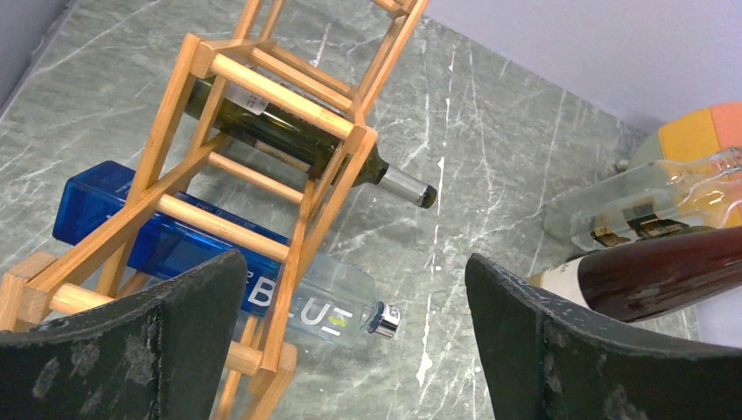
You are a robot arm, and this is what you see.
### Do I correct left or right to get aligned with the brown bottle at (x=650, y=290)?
Right.

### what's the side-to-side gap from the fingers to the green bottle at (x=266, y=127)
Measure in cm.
Left by 9.8 cm.

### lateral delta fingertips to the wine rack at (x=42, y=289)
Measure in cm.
Left by 13.7 cm.

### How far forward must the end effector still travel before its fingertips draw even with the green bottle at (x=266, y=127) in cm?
About 21.8 cm.

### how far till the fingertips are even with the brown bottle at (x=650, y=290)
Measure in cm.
About 6.1 cm.

